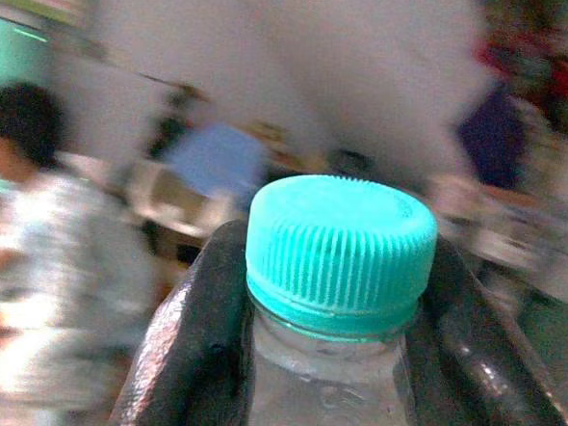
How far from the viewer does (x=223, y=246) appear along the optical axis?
0.235 feet

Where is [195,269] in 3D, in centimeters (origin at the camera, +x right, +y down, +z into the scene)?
(-1.6, 1.0, 6.9)

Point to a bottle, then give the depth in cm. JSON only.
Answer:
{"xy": [334, 298], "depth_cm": 5.9}

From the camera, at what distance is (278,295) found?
0.061 metres

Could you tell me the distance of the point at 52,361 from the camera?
893mm

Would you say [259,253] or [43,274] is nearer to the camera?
[259,253]

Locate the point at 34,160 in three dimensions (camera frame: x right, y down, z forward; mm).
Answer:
(-629, -132, 982)

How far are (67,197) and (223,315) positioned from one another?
1.004 meters

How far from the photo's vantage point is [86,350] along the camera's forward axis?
950 mm

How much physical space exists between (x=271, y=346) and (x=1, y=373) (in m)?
1.055

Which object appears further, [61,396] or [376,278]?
[61,396]

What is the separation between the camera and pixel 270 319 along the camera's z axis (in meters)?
0.067

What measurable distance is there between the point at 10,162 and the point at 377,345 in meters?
1.145

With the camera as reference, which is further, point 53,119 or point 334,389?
point 53,119

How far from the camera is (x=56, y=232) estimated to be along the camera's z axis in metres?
0.899

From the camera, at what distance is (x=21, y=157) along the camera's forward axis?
0.969 metres

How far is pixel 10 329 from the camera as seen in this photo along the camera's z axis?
2.933 ft
